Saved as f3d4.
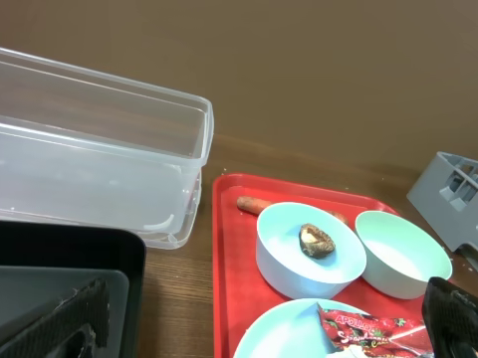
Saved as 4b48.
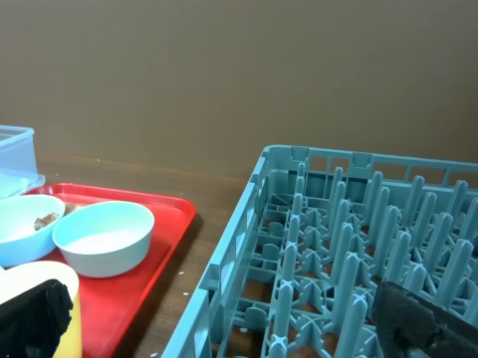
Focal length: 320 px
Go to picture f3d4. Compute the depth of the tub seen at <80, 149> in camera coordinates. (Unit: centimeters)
27.5 centimeters
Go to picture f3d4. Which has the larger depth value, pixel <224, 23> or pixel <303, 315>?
pixel <224, 23>
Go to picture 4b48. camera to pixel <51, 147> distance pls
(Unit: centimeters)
74.1 centimeters
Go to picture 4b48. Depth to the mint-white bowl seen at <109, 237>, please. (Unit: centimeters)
42.1 centimeters
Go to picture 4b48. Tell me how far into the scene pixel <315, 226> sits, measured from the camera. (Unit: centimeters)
46.7 centimeters
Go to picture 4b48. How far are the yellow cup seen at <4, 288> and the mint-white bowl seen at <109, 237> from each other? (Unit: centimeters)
17.8 centimeters
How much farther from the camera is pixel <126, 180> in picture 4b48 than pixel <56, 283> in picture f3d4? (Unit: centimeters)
35.1 centimeters
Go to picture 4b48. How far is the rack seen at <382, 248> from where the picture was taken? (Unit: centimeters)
38.7 centimeters
